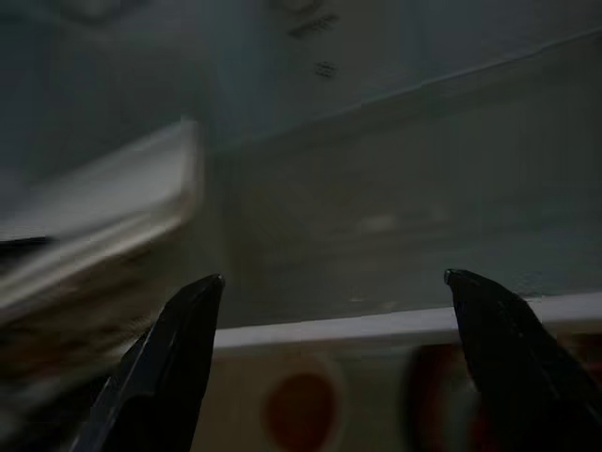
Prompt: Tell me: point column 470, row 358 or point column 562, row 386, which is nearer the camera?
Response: point column 562, row 386

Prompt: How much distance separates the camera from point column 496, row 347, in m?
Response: 0.081 m

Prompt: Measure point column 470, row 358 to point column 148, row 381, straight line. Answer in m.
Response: 0.076 m

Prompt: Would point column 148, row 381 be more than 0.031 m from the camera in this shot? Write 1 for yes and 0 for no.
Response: 1

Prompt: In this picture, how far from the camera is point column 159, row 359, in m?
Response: 0.070 m

